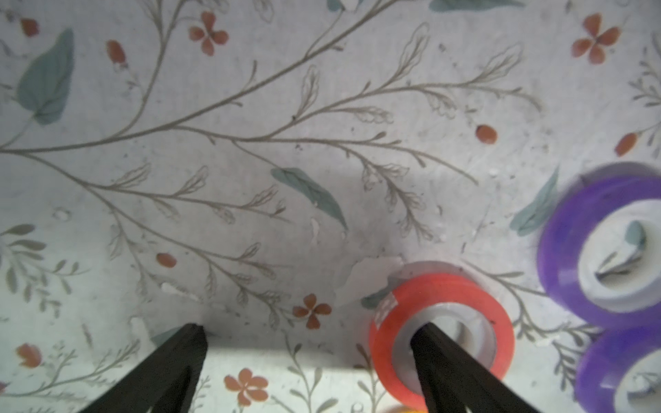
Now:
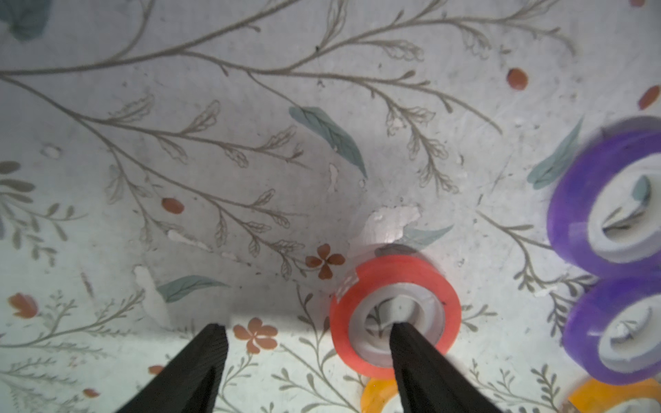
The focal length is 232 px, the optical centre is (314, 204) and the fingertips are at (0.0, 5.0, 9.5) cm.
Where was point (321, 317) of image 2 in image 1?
[311, 368]
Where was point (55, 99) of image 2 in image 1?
[67, 170]
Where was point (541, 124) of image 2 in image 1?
[516, 174]
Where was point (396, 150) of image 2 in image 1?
[374, 203]
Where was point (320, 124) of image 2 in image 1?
[300, 183]
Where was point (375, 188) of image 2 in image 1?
[356, 239]
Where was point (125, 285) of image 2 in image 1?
[122, 336]
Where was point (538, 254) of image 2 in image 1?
[533, 301]
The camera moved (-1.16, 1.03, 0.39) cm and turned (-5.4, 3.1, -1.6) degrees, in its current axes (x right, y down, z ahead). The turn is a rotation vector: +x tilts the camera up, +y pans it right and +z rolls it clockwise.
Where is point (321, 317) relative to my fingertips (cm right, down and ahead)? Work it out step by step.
Same point in image 1: (311, 368)
Lens distortion: small
Without the rotation = (311, 368) rotated by (5.4, -3.1, 1.6) degrees = (295, 337)
Disparity in x = 295 − 321 = -26 px
Pixels from centre = 295 − 314 = -19 px
Depth = (focal length × move right − pixels from centre × move ahead) / disparity = (232 × (-1.16) − (-19) × 0.39) / (-26) = (-269.12 − (-7.41)) / (-26) = -261.71 / (-26) = 10.1 cm
Right of the camera ≈ 0.3 cm
Down from the camera ≈ 4.6 cm
From the fingertips = (right, down, depth) − fingertips = (0.3, 4.6, 10.1) − (0.0, 5.0, 9.5) = (0.3, -0.4, 0.6) cm
Between the fingers? maybe
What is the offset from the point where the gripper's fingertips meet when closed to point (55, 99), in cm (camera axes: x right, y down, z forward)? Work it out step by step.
Same point in image 1: (67, 170)
Lens distortion: small, but non-square pixels can throw off triangulation
Depth by eye ≈ 7.8 cm
Right of the camera = (x − centre x) × depth / focal length = (55 − 314) × 7.8 / 232 = -8.7 cm
Down from the camera = (y − centre y) × depth / focal length = (99 − 204) × 7.8 / 232 = -3.5 cm
From the fingertips = (right, down, depth) − fingertips = (-8.7, -3.5, 7.8) − (0.0, 5.0, 9.5) = (-8.7, -8.5, -1.7) cm
Between the fingers? no
